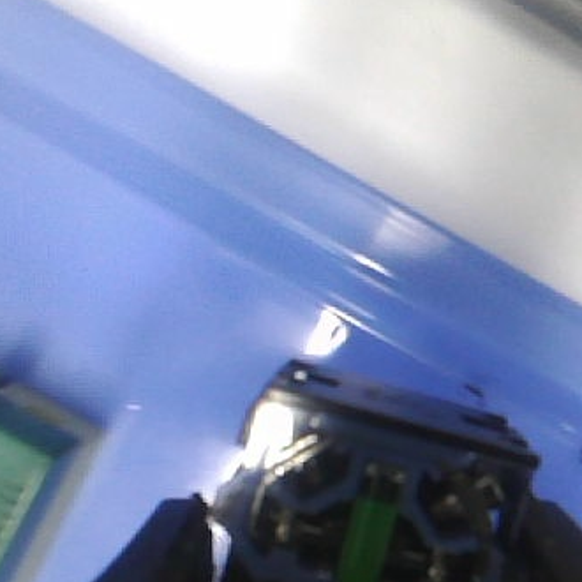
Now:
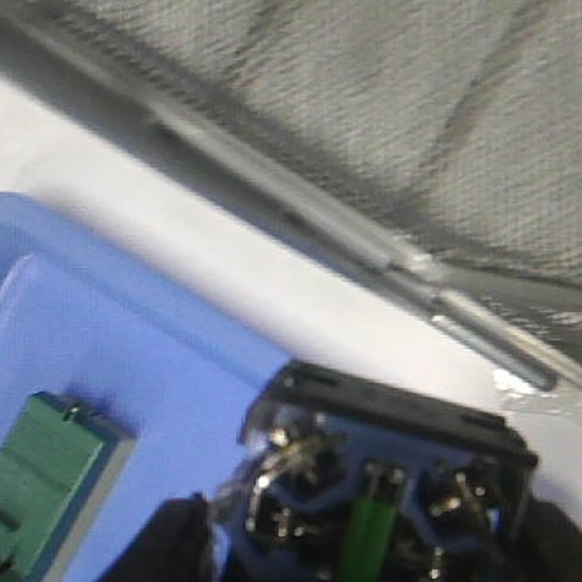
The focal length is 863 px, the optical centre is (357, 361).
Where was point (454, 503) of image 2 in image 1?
moved
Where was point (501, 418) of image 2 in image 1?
on the gripper
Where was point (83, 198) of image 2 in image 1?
out of view
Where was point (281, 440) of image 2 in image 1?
moved
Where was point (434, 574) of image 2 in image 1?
moved
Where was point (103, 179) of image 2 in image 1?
out of view
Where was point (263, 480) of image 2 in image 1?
moved
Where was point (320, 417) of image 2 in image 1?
moved
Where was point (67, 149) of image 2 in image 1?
out of view
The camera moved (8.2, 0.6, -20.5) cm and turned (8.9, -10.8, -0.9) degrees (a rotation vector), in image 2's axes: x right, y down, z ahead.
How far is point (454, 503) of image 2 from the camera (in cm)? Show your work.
Match in image 1: it moved, so can't triangulate
Estimated depth: about 10.5 cm
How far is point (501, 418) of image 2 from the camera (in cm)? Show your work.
Match in image 1: it moves with the camera, so can't triangulate
Estimated depth: about 12.3 cm
